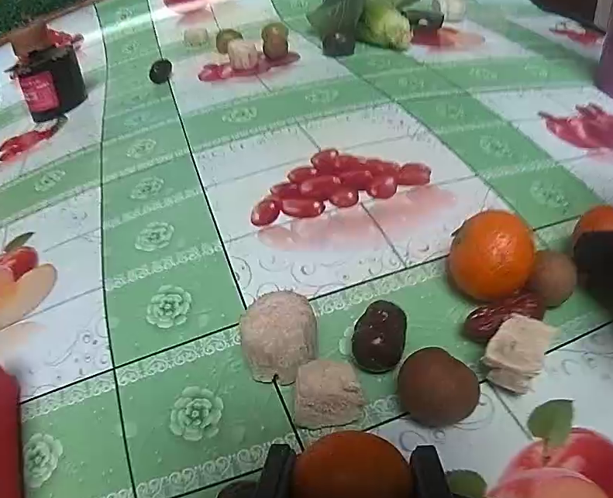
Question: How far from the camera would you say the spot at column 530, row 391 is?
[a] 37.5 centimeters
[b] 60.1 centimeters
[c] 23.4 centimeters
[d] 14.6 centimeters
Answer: d

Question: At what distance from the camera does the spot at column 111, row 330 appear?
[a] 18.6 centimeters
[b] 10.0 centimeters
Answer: a

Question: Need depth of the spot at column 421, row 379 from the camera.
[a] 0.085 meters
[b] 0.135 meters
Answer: b

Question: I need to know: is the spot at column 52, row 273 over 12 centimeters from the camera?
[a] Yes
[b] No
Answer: a

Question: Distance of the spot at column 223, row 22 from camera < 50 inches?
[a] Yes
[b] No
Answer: a

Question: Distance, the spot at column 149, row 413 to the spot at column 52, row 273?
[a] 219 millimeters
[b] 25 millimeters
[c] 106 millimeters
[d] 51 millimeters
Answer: c

